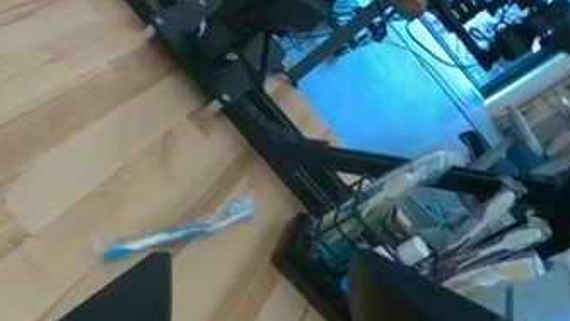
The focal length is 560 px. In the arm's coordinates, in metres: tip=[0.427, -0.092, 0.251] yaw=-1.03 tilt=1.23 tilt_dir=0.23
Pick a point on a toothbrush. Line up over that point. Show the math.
Toothbrush: at (238, 212)
Where the gripper would land: below the image
Offset right in the image: about 0.216 m
Offset up in the image: about 0.281 m
Image right, in the arm's axes = (cos(yaw), sin(yaw)) = (cos(-1.03), sin(-1.03)) = (0.515, -0.857)
Image up, in the arm's axes = (-sin(yaw), cos(yaw)) = (0.857, 0.515)
Move = offset right * image right + offset up * image up = 0.216 * (0.515, -0.857) + 0.281 * (0.857, 0.515) = (0.352, -0.040) m
Goal = tip + move = (0.427, -0.092) + (0.352, -0.040) = (0.779, -0.132) m
Distance to move = sqrt(0.352^2 + (-0.040)^2) = 0.354 m
Already lined up (within 0.02 m)? 0.354 >= 0.02, so no
